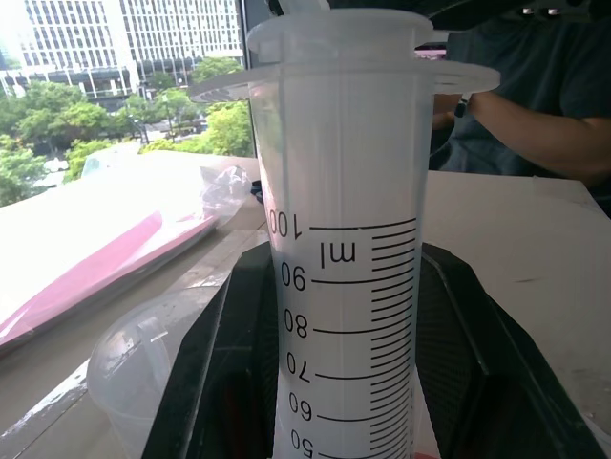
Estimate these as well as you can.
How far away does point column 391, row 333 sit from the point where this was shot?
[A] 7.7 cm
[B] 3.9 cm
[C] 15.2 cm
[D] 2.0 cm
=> A
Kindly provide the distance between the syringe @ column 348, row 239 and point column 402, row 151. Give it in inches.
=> 0.7 in.
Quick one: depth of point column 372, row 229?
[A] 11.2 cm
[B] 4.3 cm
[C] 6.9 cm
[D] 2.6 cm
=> C
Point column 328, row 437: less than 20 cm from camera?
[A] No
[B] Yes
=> B
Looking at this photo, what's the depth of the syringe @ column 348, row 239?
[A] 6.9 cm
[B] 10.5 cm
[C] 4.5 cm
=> A
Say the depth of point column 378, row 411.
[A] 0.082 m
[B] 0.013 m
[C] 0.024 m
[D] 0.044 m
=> A
